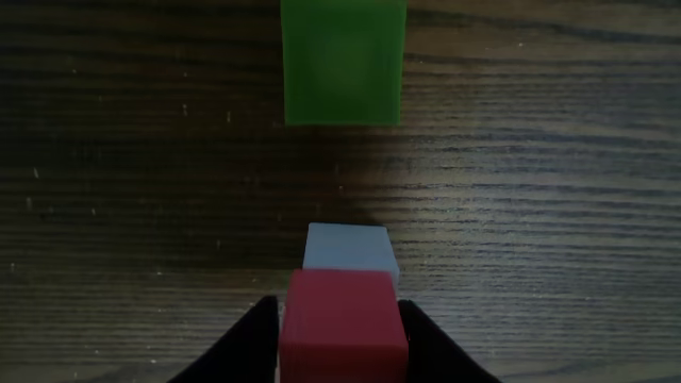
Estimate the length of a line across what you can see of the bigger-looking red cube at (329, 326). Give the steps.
True size ≈ 2.5 cm
Opposite edges: (283, 326), (401, 326)
Size in the image = 401 - 283 = 118 px
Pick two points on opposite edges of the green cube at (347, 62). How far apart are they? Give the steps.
True size ≈ 2.4 cm
Opposite edges: (284, 62), (401, 62)
Size in the image = 401 - 284 = 117 px
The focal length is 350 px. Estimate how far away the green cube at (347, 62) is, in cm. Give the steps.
Distance = focal length · true size / size in the image = 350 · 2.4 / 117 = 7.2 cm
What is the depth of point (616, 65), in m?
0.099
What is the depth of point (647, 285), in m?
0.124
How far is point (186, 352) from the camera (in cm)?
13.3
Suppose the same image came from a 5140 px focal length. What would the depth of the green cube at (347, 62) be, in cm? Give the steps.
Distance = focal length · true size / size in the image = 5140 · 2.4 / 117 = 105.4 cm
